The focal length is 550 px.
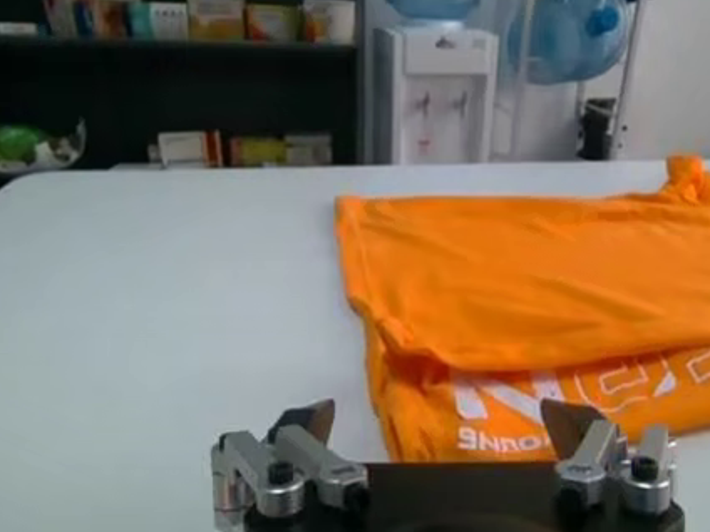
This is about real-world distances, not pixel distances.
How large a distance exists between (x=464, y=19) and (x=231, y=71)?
0.725 meters

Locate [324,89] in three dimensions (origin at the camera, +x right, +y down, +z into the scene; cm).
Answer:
(-9.4, -56.6, 180.5)

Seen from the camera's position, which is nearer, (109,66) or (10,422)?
(10,422)

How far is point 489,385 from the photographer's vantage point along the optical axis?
28.1 cm

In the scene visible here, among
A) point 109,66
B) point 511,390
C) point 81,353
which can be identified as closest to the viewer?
point 511,390

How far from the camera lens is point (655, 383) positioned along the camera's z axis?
10.77 inches

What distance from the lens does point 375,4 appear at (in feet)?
5.503

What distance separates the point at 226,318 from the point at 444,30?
131.9cm

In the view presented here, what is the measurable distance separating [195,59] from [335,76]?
424 mm

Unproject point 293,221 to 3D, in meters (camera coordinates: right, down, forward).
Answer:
(-0.052, -0.038, 0.492)

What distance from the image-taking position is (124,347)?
32.7cm

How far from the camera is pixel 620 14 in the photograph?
1.451m

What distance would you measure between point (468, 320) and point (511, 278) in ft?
0.222

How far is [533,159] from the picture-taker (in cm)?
200.3

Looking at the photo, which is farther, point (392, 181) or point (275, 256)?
point (392, 181)

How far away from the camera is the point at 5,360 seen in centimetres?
31.9

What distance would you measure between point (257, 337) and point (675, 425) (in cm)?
23.1

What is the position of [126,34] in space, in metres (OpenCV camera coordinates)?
(-0.644, -0.658, 1.660)

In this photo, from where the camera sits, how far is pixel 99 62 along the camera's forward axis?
5.666 ft

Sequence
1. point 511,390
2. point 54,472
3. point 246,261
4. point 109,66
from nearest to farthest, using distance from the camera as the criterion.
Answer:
point 54,472 → point 511,390 → point 246,261 → point 109,66

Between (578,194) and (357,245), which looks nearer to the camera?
(357,245)

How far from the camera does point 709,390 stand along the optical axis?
265mm

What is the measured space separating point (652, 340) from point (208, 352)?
254 mm
